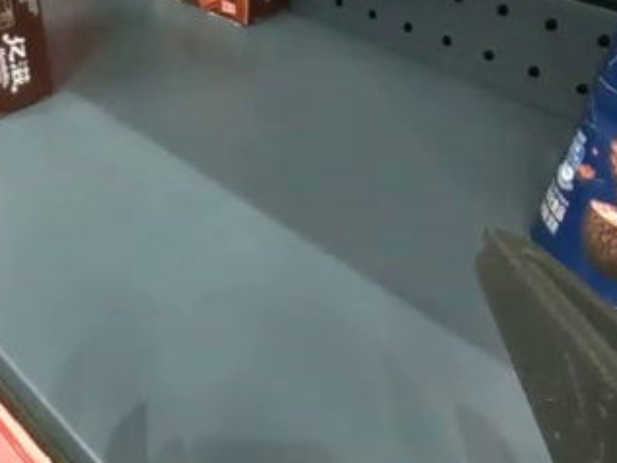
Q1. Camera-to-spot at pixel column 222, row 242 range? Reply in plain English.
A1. It's roughly 241 mm from the lens.

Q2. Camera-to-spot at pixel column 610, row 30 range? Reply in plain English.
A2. It's roughly 307 mm from the lens.

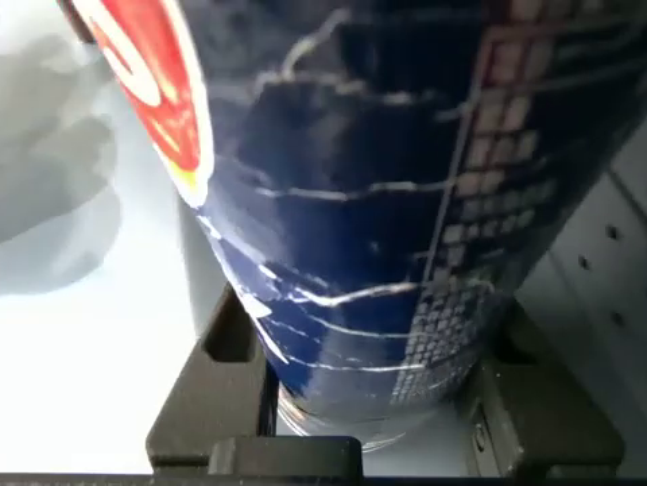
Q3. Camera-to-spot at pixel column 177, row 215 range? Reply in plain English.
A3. It's roughly 236 mm from the lens.

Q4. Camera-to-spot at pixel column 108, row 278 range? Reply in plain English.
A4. It's roughly 219 mm from the lens.

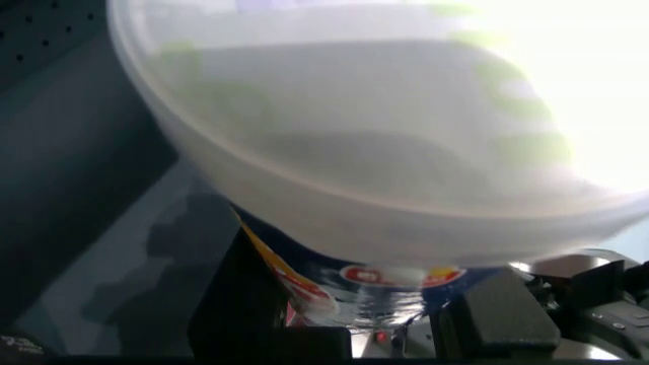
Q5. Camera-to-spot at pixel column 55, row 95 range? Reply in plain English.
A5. It's roughly 272 mm from the lens.

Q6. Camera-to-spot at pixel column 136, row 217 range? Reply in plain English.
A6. It's roughly 239 mm from the lens.

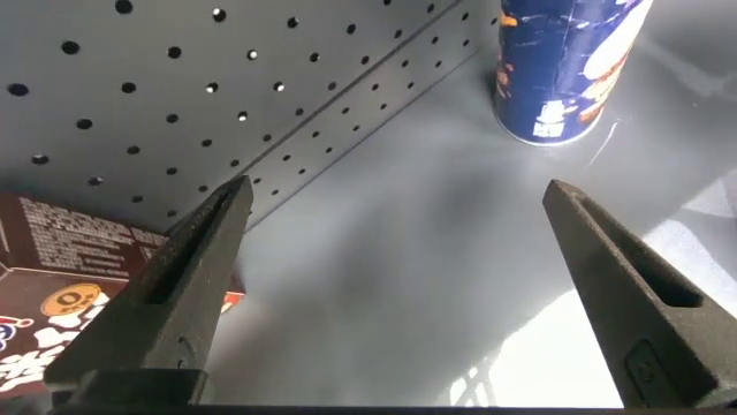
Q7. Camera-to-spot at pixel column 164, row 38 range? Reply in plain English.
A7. It's roughly 152 mm from the lens.

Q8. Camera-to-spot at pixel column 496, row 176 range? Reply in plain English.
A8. It's roughly 241 mm from the lens.

